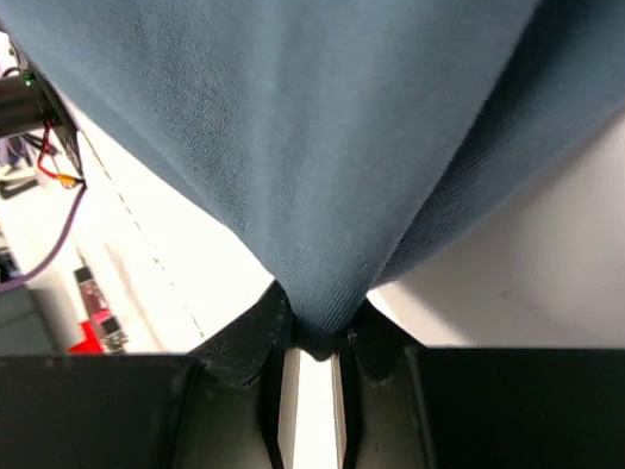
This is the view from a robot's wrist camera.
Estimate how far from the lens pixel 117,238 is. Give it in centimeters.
53.4 cm
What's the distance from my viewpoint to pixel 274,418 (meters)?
0.078 m
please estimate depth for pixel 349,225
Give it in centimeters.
10.5 cm
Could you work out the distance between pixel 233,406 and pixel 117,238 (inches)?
20.9 in
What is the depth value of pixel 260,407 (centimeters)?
6.4 cm
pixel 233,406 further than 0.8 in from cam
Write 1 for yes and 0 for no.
1
